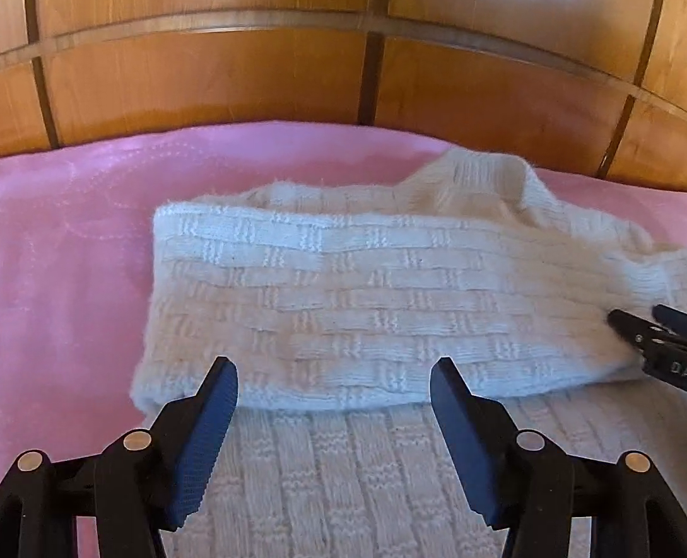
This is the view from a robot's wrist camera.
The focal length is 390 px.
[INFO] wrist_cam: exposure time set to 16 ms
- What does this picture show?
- A pale knitted garment, partly folded over, lies on a cloth-covered surface in front of a wooden panel, with black gripper fingers reaching in.
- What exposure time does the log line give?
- The exposure time is 16 ms.
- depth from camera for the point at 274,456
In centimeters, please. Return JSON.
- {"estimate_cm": 16.6}
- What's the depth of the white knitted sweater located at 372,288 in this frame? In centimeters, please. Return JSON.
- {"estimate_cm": 21.8}
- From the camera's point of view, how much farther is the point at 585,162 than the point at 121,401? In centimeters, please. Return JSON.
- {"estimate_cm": 28.1}
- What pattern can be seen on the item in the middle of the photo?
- It has a basket-weave pattern of raised blocks and ribs.
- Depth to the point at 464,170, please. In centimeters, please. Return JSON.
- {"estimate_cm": 31.4}
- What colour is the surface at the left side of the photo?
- It is pink.
